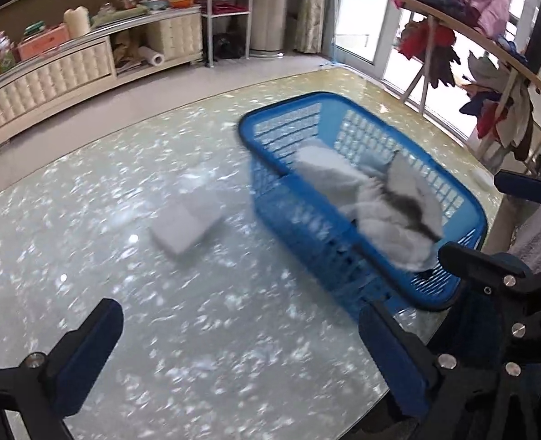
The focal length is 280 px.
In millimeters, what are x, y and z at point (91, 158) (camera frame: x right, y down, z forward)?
(-304, -107, 397)

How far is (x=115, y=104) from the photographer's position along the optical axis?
122.2 centimetres

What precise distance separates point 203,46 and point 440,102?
1.680m

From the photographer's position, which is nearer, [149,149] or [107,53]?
[149,149]

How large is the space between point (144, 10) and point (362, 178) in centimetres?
156.1

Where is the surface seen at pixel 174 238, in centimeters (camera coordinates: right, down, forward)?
(-11.0, 2.2, 30.6)

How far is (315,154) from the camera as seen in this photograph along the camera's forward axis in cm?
27.0

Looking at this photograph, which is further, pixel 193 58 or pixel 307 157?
pixel 193 58

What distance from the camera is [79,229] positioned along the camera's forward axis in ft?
1.033

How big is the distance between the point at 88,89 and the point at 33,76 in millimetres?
345

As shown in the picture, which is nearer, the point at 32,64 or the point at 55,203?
the point at 55,203

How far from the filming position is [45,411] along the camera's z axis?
3.7cm

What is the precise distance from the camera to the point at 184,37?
4.425 feet

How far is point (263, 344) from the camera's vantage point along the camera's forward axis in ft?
0.877

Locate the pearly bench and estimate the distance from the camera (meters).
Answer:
[53,268], 0.274 meters

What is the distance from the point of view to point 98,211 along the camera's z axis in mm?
338

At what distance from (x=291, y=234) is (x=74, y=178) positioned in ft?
1.164

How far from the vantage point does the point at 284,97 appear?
0.564 metres
